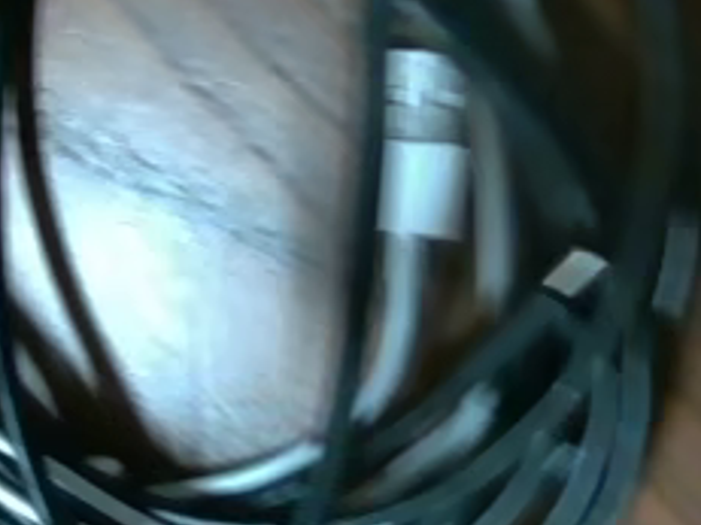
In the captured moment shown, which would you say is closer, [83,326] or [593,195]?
[593,195]

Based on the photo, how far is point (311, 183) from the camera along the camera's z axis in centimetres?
15.2

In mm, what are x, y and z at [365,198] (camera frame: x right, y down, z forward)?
(2, -9, 147)

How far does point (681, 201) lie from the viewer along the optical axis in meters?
0.140

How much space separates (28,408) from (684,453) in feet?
0.347

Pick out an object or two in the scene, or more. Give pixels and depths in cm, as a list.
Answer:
- coil (635, 247): 13.6 cm

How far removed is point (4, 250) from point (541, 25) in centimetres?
9.0

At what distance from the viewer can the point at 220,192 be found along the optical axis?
154 millimetres

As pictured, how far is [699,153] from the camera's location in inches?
5.61

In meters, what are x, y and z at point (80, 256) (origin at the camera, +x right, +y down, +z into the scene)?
(-0.045, -0.001, 0.160)

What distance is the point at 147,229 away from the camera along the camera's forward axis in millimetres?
157

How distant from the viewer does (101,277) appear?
16.0 cm

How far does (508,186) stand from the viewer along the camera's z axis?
147mm

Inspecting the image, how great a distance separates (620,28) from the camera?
5.58 inches

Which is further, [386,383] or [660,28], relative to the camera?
[386,383]

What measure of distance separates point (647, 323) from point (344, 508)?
0.172ft

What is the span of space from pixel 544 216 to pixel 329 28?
0.041 meters

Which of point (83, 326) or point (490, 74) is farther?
point (83, 326)
